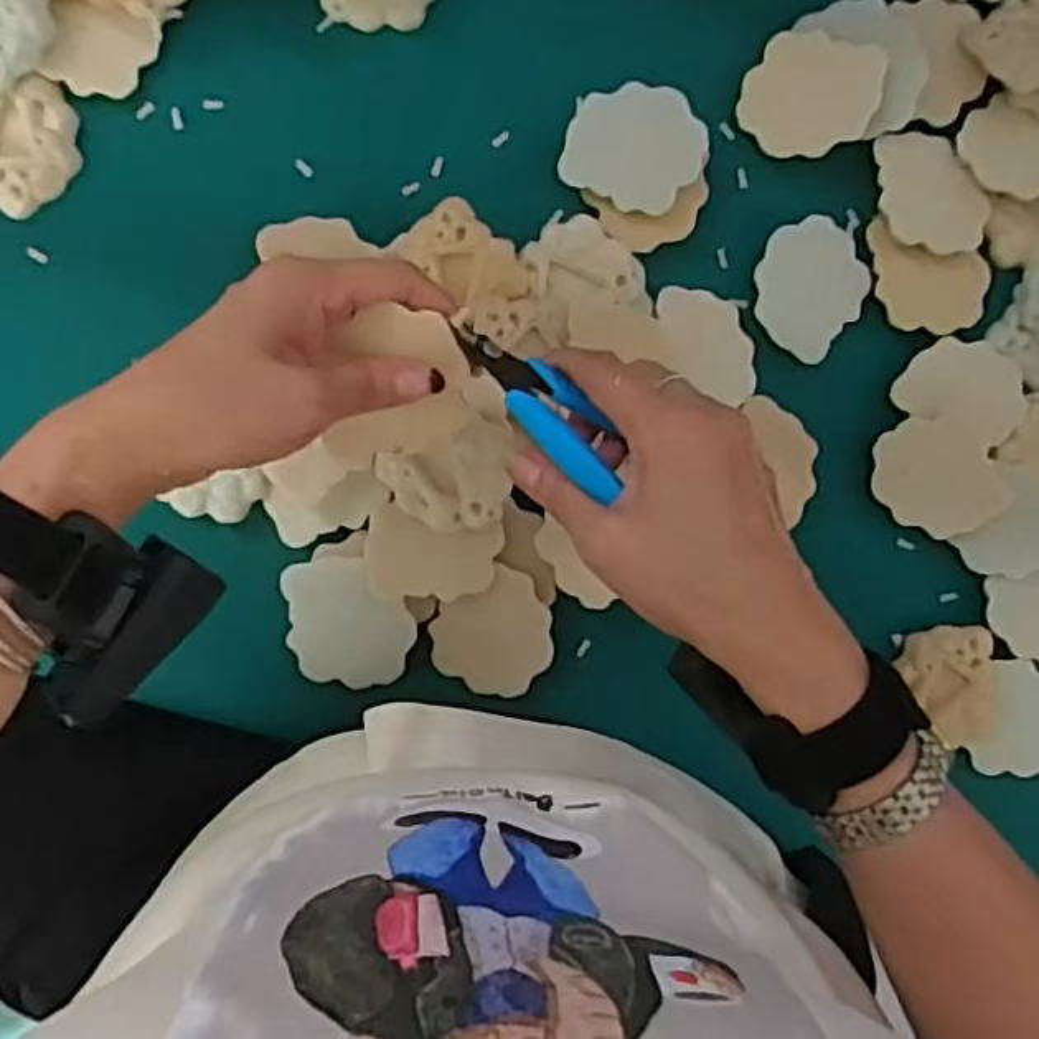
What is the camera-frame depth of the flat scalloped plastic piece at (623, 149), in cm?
45.6
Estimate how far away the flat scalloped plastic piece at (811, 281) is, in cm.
47.8
